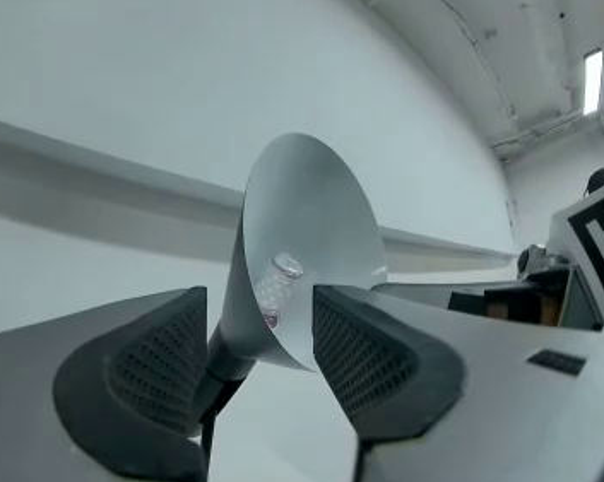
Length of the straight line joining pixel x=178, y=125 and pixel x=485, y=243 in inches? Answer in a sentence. My estimate is 91.9 inches.
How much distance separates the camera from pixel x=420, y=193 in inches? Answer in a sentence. It's roughly 48.0 inches from the lens.
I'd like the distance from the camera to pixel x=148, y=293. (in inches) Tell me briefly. 21.8 inches or so.
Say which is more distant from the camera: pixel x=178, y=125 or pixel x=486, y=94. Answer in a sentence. Pixel x=486, y=94 is the farther one.
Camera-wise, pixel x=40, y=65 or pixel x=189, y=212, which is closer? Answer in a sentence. It looks like pixel x=40, y=65 is nearer.
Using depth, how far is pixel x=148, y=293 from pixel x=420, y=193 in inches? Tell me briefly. 46.9 inches or so.
